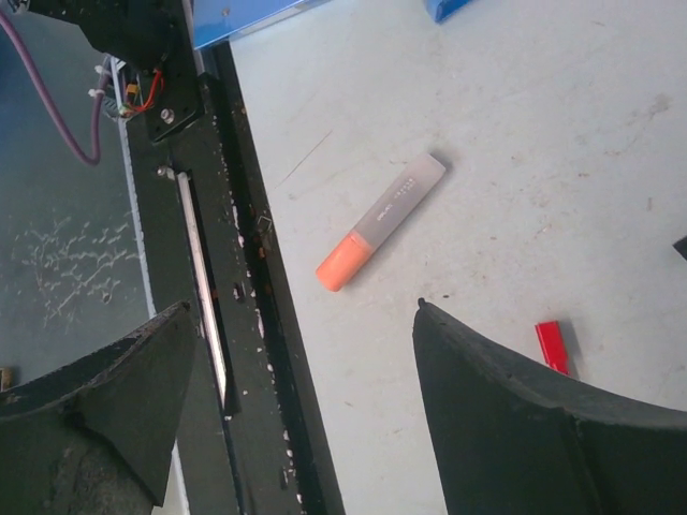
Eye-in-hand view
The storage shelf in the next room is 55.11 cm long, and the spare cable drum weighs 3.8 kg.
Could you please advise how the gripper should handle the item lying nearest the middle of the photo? Grip gently across its narrow middle
Checking: how far is the orange highlighter @ (380, 219) from my camera right now? The distance from the camera to the orange highlighter @ (380, 219) comes out to 0.326 metres.
the depth at the surface at (59, 406)? Measured from the camera, the surface at (59, 406) is 0.067 metres away.
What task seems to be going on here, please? Possibly picking up a small item
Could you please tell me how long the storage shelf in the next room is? The storage shelf in the next room is 55.11 cm long.
Could you estimate how far the surface at (513, 317) is from the camera? Seen from the camera, the surface at (513, 317) lies at a depth of 0.296 metres.
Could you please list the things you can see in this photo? There is a grey marker-like item with an orange end, a small red object, some blue objects, a white surface, a dark metal rail, wiring and two dark gripper fingers.
